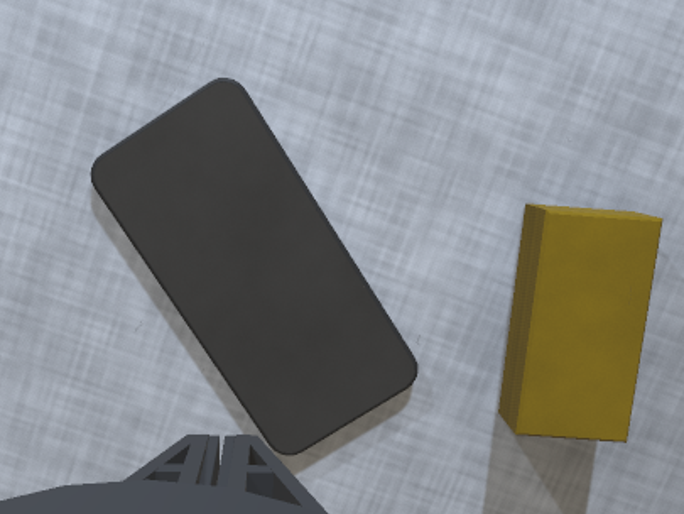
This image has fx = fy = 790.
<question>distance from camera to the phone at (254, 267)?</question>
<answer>337 mm</answer>
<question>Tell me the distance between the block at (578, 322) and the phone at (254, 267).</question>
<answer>135 mm</answer>
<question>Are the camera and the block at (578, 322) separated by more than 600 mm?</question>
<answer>No</answer>
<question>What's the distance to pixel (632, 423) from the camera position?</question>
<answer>371 mm</answer>
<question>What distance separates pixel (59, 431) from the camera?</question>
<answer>350 mm</answer>
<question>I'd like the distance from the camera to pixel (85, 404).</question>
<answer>349 mm</answer>
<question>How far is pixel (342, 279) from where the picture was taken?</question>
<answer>341 mm</answer>
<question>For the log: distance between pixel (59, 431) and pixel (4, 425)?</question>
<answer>25 mm</answer>
